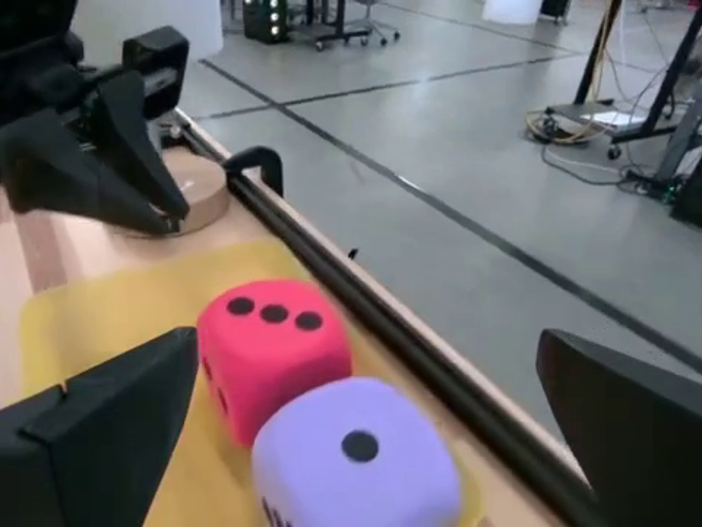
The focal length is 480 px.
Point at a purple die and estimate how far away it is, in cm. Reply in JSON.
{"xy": [356, 469], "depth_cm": 21.3}
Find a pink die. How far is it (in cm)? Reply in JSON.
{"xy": [274, 349], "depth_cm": 26.5}
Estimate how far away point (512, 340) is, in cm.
158.0
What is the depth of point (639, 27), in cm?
442.2
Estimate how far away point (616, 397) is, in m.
0.082
